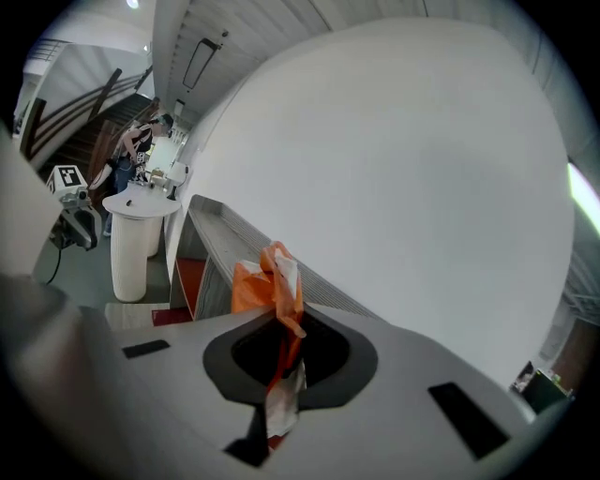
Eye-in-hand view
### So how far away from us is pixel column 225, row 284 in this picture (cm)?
32.4 cm

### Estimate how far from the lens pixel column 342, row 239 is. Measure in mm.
253 mm

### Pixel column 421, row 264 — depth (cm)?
17.3 cm

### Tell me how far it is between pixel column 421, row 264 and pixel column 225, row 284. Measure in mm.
408 mm

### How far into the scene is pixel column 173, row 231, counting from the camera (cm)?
116.3 cm

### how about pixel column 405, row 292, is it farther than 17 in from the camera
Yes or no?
no

